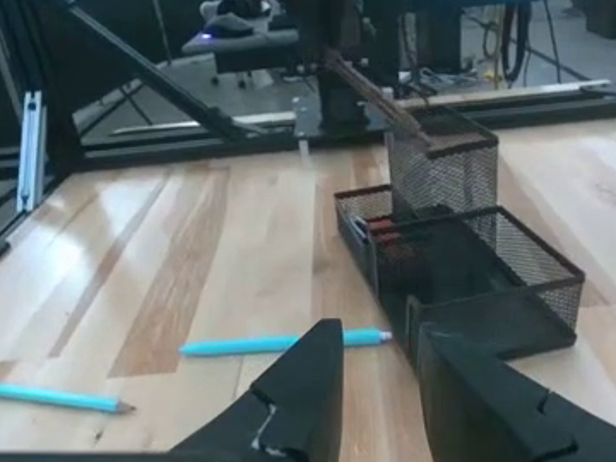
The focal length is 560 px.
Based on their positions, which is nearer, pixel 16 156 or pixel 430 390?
pixel 430 390

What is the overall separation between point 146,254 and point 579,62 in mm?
4236

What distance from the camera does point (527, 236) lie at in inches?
14.50

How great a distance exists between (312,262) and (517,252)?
16.6 cm

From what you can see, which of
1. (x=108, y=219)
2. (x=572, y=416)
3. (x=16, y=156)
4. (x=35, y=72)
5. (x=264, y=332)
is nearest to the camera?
(x=572, y=416)

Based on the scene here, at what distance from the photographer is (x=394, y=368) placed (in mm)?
341

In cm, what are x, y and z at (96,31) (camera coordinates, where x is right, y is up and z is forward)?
(-24.2, 22.9, 65.3)

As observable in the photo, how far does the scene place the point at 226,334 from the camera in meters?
0.39

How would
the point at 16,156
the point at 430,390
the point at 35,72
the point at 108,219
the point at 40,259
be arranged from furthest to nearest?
the point at 16,156 → the point at 35,72 → the point at 108,219 → the point at 40,259 → the point at 430,390

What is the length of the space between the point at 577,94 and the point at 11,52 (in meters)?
0.71

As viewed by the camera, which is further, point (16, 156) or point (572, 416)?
point (16, 156)

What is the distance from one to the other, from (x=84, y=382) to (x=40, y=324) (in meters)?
0.09

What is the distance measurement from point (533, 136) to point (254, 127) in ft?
1.15

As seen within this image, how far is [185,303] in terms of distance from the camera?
1.425ft

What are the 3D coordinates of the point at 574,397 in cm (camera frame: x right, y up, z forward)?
(14.9, -9.3, 30.2)

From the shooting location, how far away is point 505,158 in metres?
0.61

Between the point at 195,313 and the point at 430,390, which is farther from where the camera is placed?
the point at 195,313

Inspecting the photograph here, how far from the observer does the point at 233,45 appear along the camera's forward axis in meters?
1.11

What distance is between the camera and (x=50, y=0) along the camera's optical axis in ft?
2.10

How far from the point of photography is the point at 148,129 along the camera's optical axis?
32.41 inches

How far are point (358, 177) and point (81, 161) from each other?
0.37 meters

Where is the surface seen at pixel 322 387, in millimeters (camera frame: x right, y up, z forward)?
(2, -21, 75)

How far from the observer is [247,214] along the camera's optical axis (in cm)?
56.1
